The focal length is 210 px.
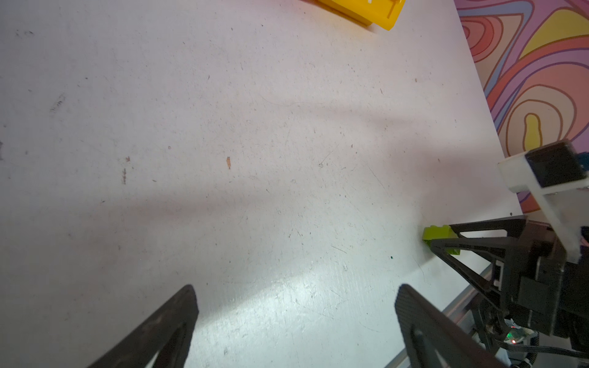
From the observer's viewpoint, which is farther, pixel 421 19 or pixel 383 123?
pixel 421 19

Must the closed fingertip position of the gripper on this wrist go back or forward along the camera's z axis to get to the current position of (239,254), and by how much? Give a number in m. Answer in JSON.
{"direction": "forward", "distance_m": 0.069}

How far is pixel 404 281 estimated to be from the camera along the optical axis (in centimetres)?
24.8

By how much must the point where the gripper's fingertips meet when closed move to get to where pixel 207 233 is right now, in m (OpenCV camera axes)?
(-0.066, -0.014, 0.061)

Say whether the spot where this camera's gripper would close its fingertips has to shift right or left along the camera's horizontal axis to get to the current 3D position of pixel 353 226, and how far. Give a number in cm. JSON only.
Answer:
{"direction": "right", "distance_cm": 6.4}

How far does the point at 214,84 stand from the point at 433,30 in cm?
50.2

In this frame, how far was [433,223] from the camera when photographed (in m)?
0.301

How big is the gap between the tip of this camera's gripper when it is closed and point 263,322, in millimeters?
90

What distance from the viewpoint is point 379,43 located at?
0.325m

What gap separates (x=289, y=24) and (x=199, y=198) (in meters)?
0.208

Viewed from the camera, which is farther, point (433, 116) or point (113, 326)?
point (433, 116)

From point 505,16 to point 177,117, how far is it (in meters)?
0.794

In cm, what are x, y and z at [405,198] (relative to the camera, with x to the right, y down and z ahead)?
(14.7, 2.2, 28.0)

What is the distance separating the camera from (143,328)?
0.069 m

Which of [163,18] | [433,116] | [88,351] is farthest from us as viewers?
[433,116]

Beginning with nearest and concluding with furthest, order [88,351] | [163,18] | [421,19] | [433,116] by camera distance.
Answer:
[88,351], [163,18], [433,116], [421,19]

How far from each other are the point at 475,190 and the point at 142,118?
20.17 inches

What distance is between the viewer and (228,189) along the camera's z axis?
0.169 meters

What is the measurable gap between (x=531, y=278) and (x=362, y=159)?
7.13 inches

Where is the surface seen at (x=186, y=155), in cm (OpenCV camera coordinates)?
(-8.5, -1.8, 15.8)

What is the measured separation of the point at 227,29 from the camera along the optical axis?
0.645 feet

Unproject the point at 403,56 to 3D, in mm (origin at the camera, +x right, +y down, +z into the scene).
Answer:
(184, -199, 354)

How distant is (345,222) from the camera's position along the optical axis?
0.222 metres

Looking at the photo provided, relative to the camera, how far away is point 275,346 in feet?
0.535

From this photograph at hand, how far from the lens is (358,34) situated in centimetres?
30.0

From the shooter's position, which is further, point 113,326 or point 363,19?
point 363,19

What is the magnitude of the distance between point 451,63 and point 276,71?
45.2 cm
